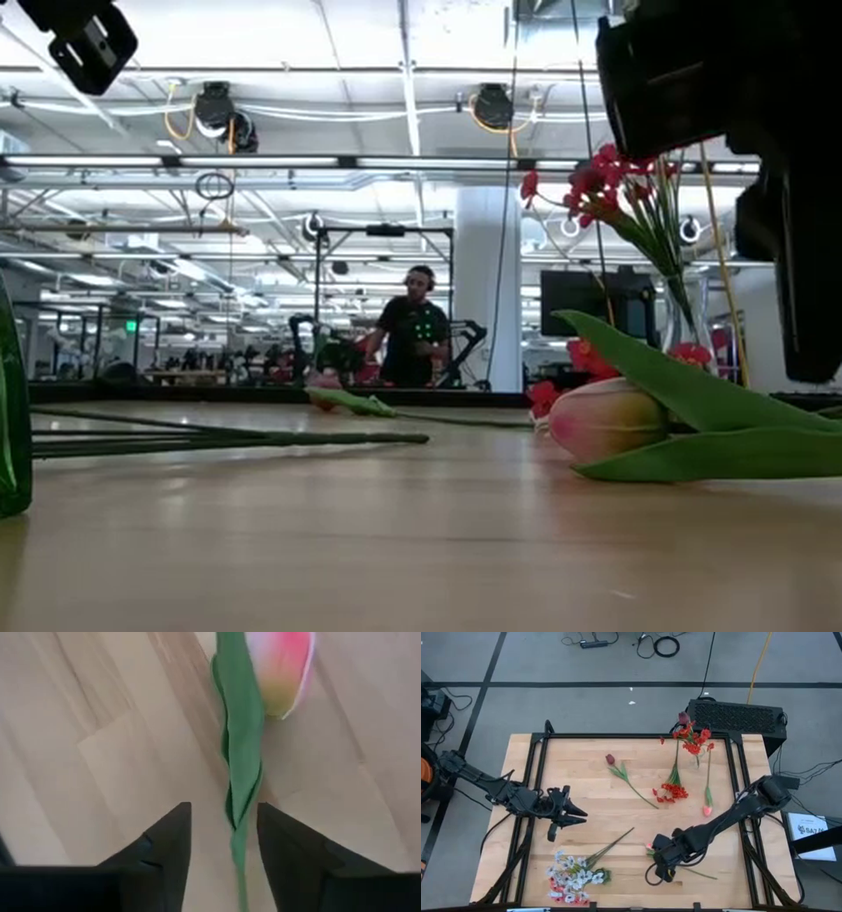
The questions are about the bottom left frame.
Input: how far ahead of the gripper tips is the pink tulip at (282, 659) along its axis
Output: 1.8 cm.
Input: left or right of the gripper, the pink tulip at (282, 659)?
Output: Right.
